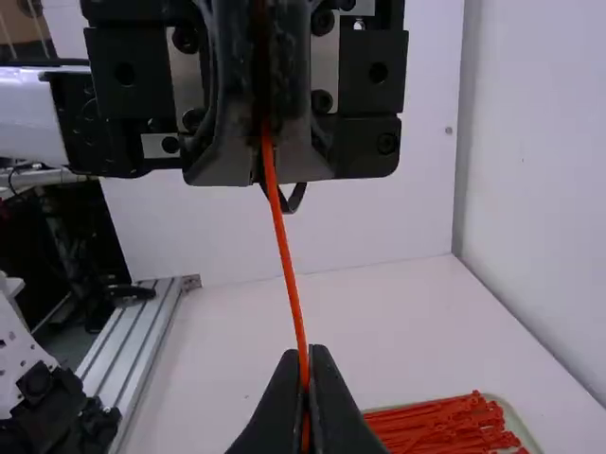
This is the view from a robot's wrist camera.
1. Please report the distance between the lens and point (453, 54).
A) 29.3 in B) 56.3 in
A) 29.3 in
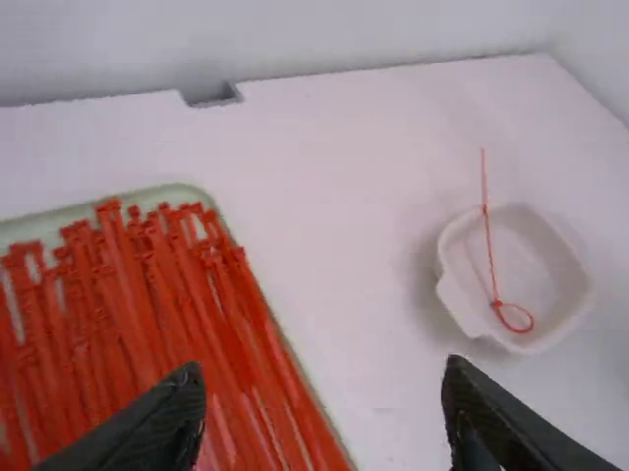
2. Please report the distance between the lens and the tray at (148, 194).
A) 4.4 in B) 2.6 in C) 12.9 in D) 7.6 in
C) 12.9 in
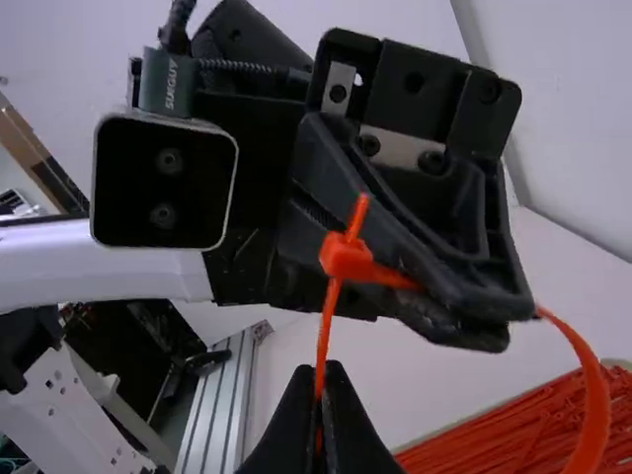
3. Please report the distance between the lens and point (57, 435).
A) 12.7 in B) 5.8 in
A) 12.7 in
